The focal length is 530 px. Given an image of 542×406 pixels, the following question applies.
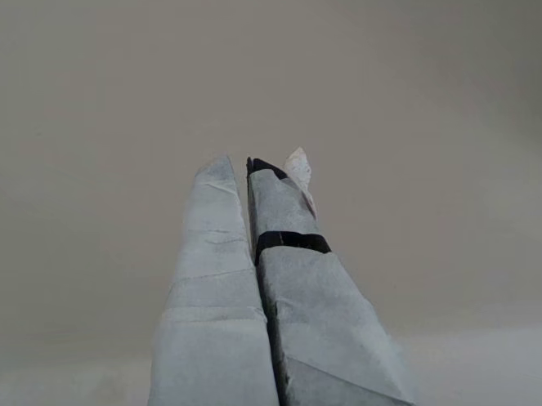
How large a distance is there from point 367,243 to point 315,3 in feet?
0.385

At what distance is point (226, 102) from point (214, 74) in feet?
0.051

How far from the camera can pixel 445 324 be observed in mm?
190

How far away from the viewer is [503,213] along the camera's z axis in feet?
0.675

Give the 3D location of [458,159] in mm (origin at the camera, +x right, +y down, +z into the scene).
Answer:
(72, -17, 215)

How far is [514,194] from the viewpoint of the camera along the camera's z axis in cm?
20.9

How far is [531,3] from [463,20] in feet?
0.105

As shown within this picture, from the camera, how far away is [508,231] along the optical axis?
203 millimetres

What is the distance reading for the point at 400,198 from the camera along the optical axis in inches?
8.24

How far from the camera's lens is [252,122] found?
0.219m

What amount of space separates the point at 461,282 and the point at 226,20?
14.9 centimetres

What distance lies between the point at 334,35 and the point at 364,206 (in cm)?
8.3

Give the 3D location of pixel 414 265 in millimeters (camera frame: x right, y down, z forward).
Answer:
(51, 23, 198)

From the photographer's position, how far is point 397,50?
23.6 cm

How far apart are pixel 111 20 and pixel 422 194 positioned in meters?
0.158

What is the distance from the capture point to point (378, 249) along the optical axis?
0.200 meters

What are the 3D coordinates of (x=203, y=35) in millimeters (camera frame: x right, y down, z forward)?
(-31, -76, 237)

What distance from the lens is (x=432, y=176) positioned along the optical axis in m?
0.213
